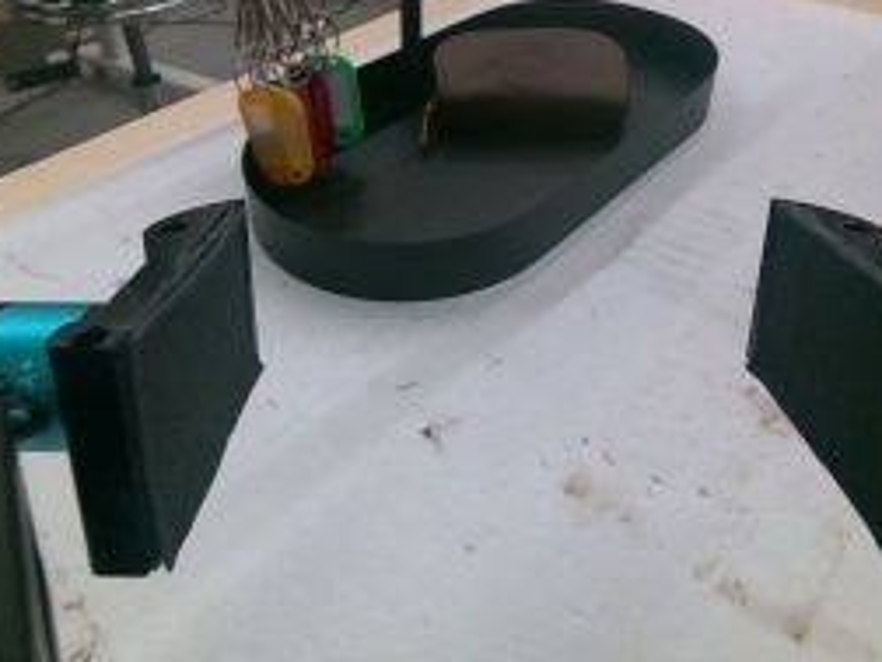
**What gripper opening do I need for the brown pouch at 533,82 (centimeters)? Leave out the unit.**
10.2

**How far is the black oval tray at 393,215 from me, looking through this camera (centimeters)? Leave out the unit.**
35.6

